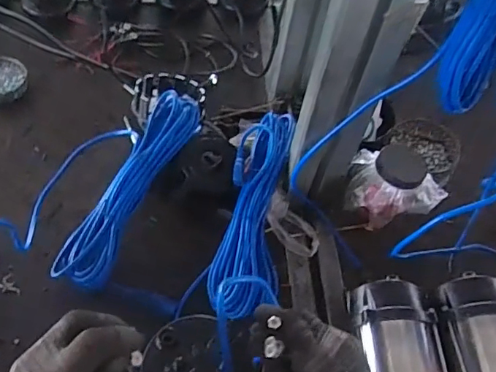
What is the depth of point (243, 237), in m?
0.783
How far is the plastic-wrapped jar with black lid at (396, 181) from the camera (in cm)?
85.0
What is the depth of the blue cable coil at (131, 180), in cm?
79.6
